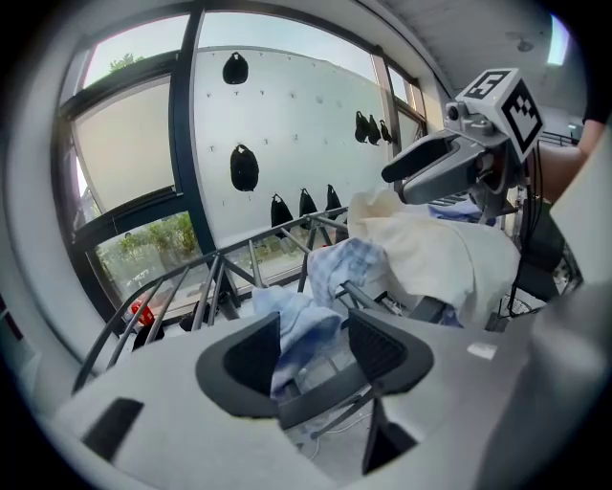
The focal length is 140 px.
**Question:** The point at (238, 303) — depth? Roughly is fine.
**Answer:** 81 cm

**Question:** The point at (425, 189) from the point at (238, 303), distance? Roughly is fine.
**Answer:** 100 cm

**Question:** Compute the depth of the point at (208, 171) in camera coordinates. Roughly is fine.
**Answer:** 62 cm

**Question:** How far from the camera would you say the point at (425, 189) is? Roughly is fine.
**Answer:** 12 cm

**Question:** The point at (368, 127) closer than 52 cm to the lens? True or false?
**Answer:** False

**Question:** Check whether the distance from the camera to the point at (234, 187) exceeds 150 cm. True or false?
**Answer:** False

